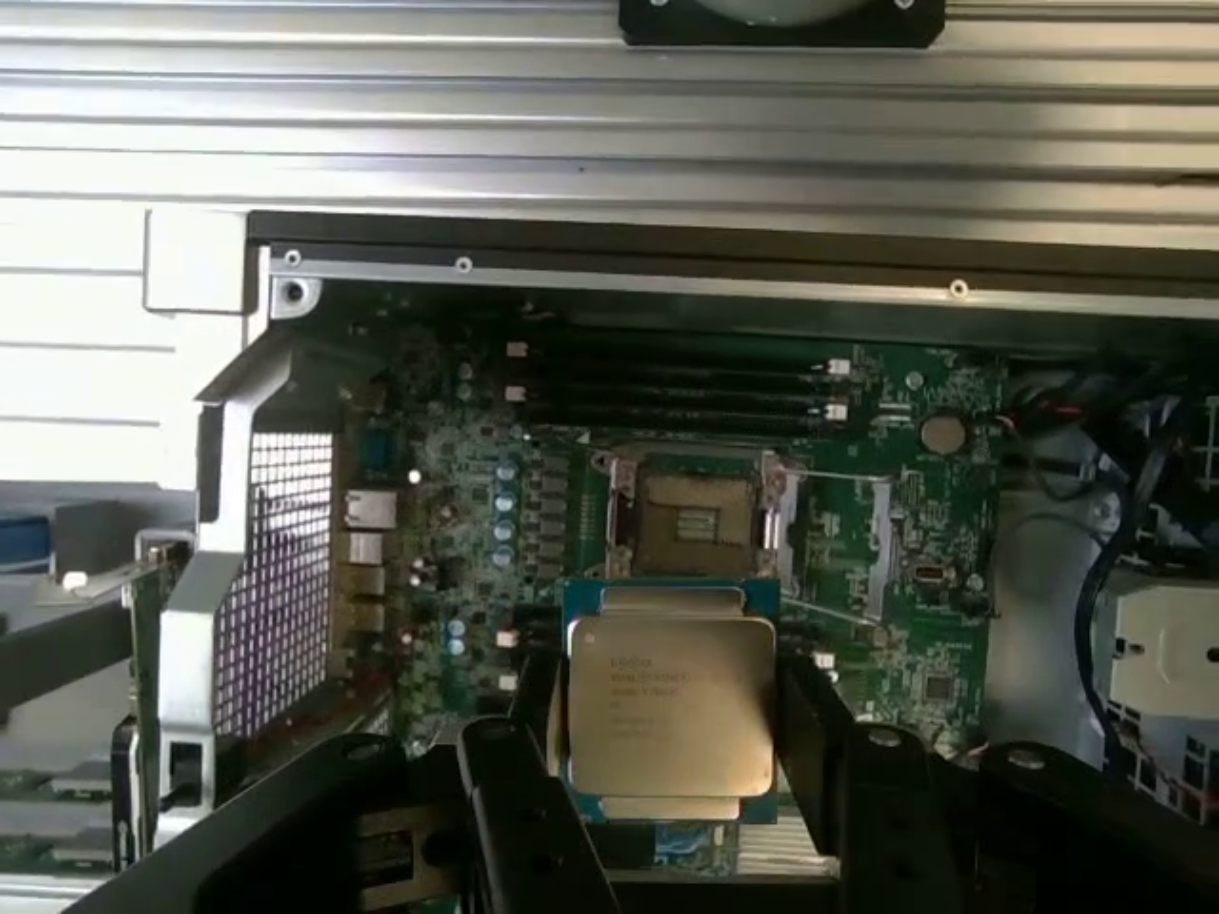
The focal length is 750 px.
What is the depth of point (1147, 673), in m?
0.275
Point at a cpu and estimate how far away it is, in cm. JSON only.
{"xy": [671, 715], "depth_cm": 13.4}
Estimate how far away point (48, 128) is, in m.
0.397
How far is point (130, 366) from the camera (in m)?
0.397
